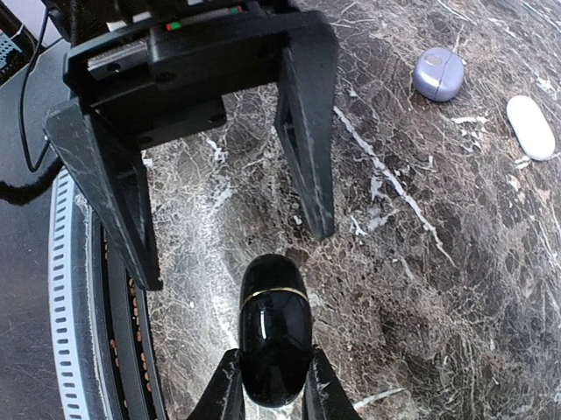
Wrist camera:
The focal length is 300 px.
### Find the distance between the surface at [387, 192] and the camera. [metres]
0.221 m

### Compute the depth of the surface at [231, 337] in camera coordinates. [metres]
0.206 m

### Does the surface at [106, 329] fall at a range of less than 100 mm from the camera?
no

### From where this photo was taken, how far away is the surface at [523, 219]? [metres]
0.190 m

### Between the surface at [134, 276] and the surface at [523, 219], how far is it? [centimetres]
27.6 cm

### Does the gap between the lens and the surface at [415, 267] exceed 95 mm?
yes

